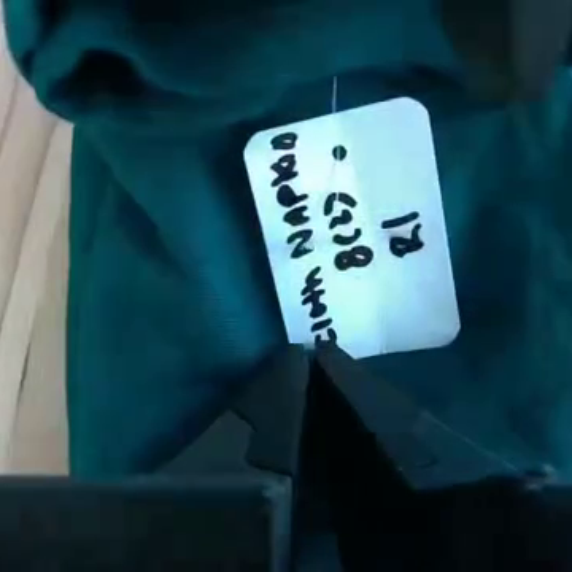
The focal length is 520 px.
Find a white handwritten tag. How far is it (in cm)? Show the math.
Position in the image: (358, 224)
Opposite edges: (333, 115), (369, 357)
Size in pixels = sqrt((369 - 333)^2 + (357 - 115)^2) = 245 px
Physical size: about 5.0 cm
Distance = focal length * physical size / size in pixels = 520 * 5.0 / 245 = 10.6 cm
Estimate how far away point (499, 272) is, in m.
0.107
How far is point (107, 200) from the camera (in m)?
0.111
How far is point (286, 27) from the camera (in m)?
0.096
